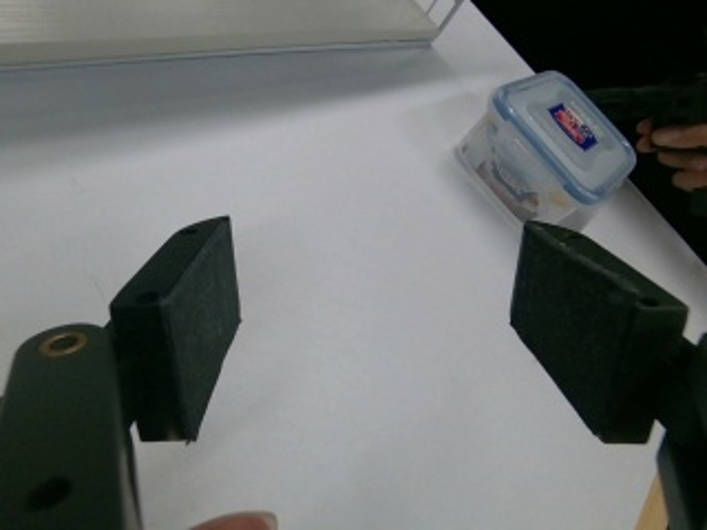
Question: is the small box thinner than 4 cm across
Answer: No.

